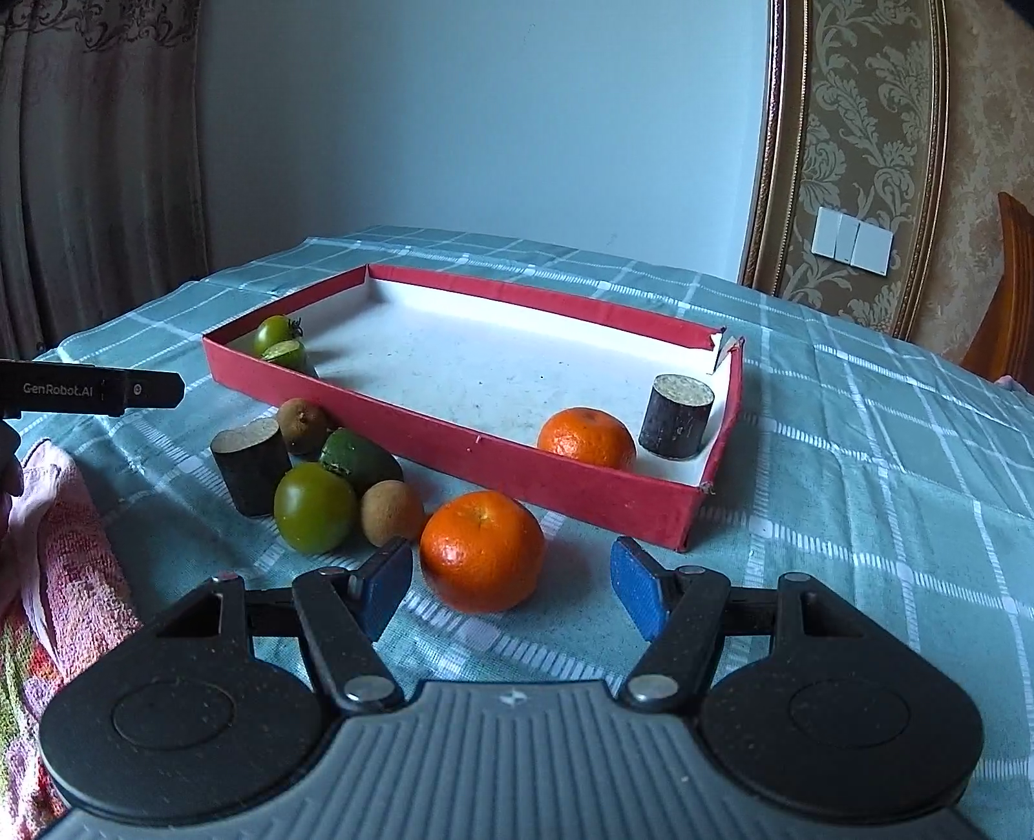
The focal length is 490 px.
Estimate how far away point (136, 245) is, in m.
0.79
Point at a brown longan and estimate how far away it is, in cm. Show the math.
Location: (390, 512)
Edge pixels: (361, 518), (423, 506)
Apparent size = sqrt((423 - 361)^2 + (518 - 506)^2) = 63 px
Real size: about 2.4 cm
Distance = focal length * real size / apparent size = 490 * 2.4 / 63 = 18.7 cm
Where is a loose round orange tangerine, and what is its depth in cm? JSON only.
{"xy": [482, 548], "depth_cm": 15.1}
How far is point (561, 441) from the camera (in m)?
0.20
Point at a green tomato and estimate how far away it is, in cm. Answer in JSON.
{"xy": [315, 507], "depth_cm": 16.6}
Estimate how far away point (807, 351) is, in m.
0.40
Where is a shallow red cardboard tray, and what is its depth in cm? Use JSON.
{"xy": [452, 445], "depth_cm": 20.7}
